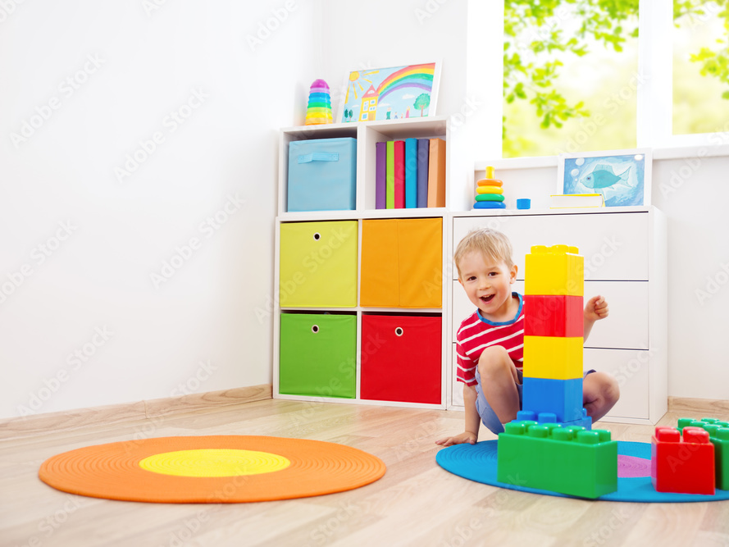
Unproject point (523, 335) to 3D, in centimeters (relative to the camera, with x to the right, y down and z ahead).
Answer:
(37, 15, 167)

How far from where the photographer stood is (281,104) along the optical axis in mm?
2903

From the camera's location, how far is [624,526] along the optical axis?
43.5 inches

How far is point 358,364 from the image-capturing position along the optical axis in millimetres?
2628

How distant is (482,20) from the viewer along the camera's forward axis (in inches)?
118

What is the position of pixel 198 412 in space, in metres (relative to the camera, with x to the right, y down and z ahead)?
(-0.54, 0.45, 2.32)

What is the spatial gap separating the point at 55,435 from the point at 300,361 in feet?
3.41

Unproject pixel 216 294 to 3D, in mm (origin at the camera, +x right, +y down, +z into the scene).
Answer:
(-519, 72, 2517)

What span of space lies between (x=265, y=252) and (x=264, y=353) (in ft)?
1.29

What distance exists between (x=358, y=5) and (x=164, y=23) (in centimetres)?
107

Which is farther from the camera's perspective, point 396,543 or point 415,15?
point 415,15

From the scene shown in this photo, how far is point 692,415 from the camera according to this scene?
2.45 m

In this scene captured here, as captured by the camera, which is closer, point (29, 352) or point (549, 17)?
point (29, 352)

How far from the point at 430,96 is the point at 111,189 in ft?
4.37

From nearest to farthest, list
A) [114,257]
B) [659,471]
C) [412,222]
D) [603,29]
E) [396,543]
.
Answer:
[396,543] → [659,471] → [114,257] → [412,222] → [603,29]

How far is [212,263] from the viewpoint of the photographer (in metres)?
2.49

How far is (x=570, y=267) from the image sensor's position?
1.48 m

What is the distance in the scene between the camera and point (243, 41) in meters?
2.70

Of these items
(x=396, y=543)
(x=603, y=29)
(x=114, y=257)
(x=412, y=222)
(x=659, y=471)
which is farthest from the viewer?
(x=603, y=29)

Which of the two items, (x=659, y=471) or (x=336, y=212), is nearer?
(x=659, y=471)

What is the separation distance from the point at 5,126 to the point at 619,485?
64.6 inches

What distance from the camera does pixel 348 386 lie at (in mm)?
2642

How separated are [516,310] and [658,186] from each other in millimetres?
1167
